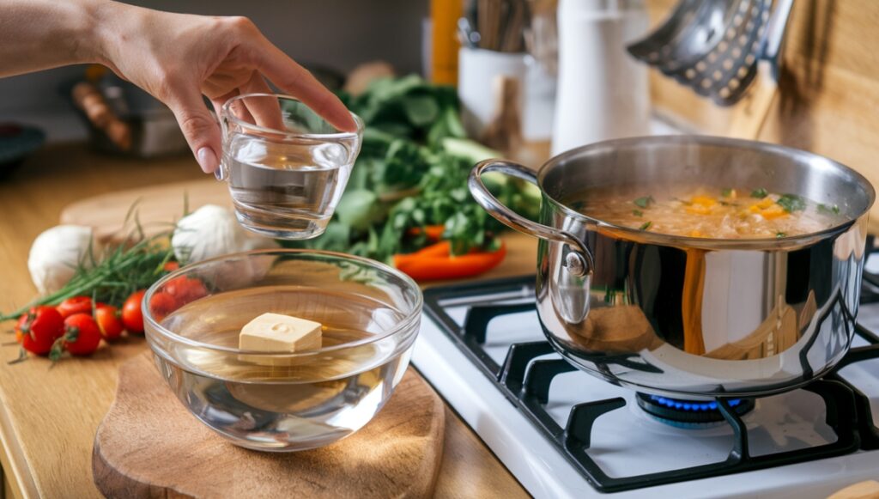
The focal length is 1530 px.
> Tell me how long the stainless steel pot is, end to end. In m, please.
Taking its longest dimension, the stainless steel pot measures about 0.24m.
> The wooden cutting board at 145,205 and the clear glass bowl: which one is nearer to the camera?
Comparing the wooden cutting board at 145,205 and the clear glass bowl, the smaller distance from the camera belongs to the clear glass bowl.
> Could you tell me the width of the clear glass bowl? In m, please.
The clear glass bowl is roughly 0.17m across.
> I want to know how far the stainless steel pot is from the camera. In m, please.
The distance between the lens and the stainless steel pot is 0.91m.
